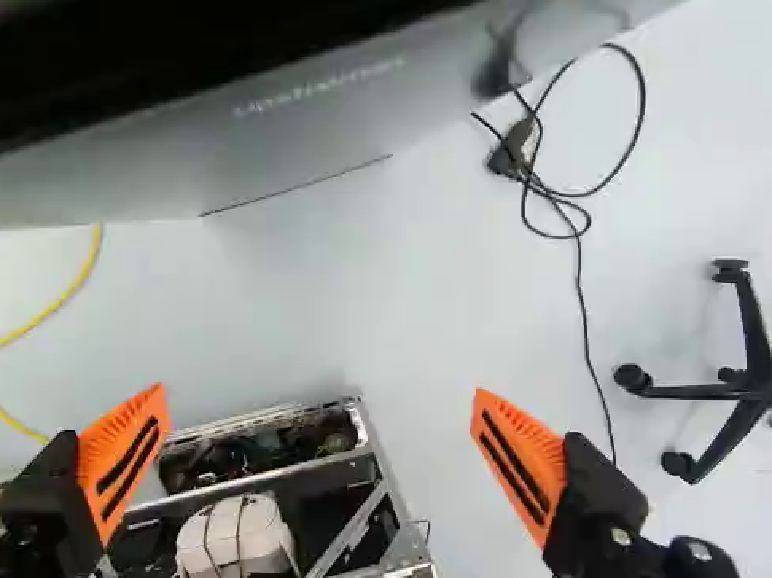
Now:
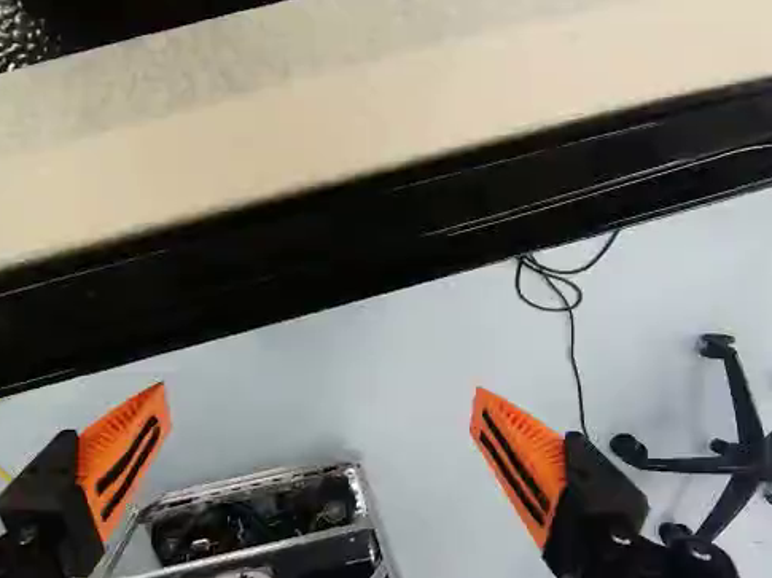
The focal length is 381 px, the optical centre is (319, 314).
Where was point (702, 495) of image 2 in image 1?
[707, 422]
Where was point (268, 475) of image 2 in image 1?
[270, 412]
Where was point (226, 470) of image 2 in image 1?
[230, 408]
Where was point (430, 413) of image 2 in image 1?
[431, 347]
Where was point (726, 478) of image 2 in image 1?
[733, 404]
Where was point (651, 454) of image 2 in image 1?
[656, 382]
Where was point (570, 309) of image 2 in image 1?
[578, 236]
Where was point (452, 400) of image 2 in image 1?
[454, 333]
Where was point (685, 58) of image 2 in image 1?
out of view
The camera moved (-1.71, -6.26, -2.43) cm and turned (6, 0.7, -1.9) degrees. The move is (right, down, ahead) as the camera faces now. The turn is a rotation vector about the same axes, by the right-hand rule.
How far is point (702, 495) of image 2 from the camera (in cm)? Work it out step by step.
In image 1: (707, 422)
Lens distortion: too large to triangulate
Estimated depth ≈ 113.5 cm
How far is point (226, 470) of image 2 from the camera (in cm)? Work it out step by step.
In image 1: (230, 408)
Lens distortion: small
With the camera's turn undone = (230, 408) rotated by (-6, -0.7, 1.9) degrees = (218, 449)
Shift in y = 449 - 470 = -21 px
Pixels from centre = 449 - 314 = 135 px
Depth = (focal length * move down - pixels from centre * move ahead) / shift = (381 * (-6.26) - 135 * (-2.43)) / (-21) = (-2385.06 - (-328.05)) / (-21) = -2057.01 / (-21) = 98.0 cm
